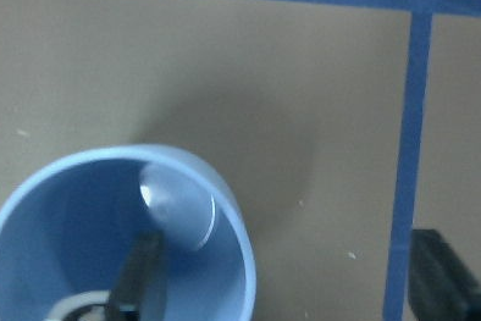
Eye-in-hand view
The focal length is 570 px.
fingertips to the cup under 5.6 cm? True or false? Answer: false
